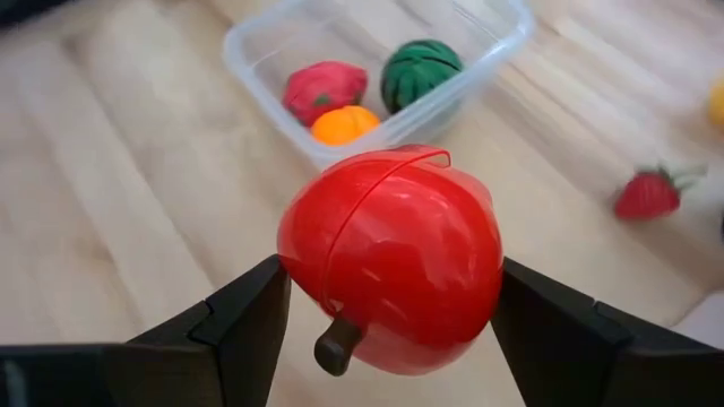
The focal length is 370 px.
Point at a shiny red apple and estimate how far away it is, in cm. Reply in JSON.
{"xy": [390, 258], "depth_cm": 7.6}
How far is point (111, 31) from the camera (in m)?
0.348
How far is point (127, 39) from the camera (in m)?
0.343
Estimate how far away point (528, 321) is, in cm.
8.4
